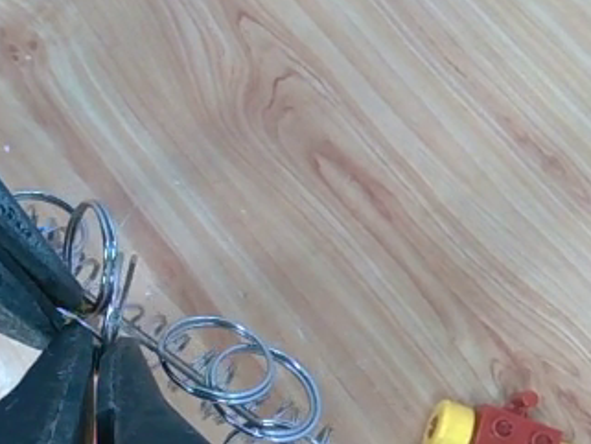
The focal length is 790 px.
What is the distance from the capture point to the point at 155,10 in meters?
0.412

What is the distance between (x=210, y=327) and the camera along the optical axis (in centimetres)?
37.2

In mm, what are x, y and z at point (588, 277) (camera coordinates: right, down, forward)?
(130, 26, 394)

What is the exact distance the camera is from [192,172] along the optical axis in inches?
15.38

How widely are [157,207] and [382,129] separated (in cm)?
11.6

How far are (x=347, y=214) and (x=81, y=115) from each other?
14.1 cm

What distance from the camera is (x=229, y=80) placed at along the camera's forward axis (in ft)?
1.330

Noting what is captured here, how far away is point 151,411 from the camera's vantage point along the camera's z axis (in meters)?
0.099

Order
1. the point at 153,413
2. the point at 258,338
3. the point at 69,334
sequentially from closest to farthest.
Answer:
the point at 153,413 → the point at 69,334 → the point at 258,338

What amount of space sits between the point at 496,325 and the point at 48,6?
0.274 meters

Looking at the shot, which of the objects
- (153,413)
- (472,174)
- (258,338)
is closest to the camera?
(153,413)

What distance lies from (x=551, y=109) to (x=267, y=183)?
141 mm

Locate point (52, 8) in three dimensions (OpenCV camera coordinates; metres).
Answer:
(-0.129, -0.114, 0.408)

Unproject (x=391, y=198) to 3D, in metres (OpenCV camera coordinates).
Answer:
(0.043, -0.011, 0.396)

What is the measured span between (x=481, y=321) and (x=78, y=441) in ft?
1.019

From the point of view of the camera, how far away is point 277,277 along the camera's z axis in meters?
0.381

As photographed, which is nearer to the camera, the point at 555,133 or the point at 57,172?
the point at 57,172

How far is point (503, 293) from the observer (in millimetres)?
389

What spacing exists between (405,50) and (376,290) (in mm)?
123

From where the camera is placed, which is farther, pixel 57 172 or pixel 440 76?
pixel 440 76

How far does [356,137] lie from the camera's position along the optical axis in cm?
40.3

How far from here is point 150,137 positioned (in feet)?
1.292

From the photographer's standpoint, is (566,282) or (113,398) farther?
(566,282)
